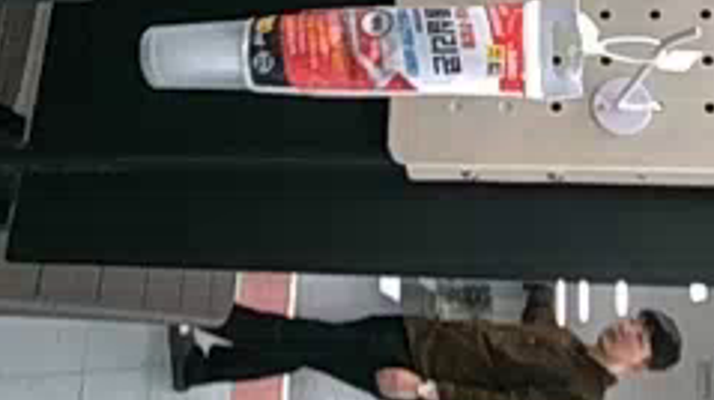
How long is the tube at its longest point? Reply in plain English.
A ruler laid along the tube would read about 7.8 in.

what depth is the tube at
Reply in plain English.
The image puts the tube at a depth of 11.4 in.

